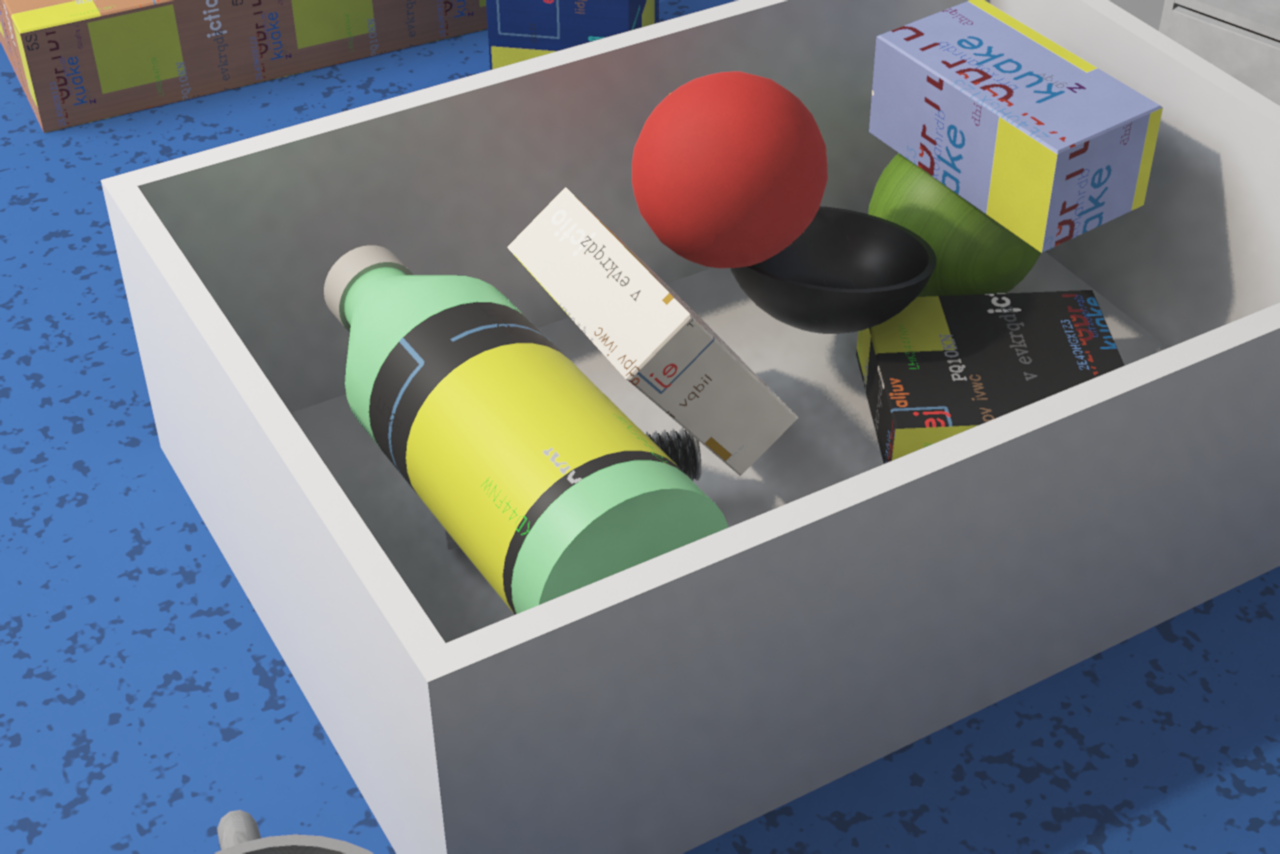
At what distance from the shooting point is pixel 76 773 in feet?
1.925

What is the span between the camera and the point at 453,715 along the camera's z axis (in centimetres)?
46.9

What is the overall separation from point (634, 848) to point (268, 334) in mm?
253

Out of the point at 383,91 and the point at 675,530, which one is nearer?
the point at 675,530

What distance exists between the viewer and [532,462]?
52.3cm

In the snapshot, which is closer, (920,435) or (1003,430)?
(1003,430)

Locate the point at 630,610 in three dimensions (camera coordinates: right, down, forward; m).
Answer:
(-0.002, 0.048, 0.482)

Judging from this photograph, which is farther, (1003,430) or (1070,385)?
(1070,385)

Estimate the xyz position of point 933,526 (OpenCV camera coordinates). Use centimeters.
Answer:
(8.4, 2.8, 53.1)

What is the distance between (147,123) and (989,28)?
0.408 m

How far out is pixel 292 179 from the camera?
65.6cm

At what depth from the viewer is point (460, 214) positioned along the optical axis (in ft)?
2.307

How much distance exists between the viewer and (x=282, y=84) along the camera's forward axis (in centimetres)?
91.2

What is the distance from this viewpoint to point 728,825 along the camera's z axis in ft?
1.862

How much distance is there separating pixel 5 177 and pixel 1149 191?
0.505 metres

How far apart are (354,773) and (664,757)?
11.0 centimetres

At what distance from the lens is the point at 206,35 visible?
2.901ft
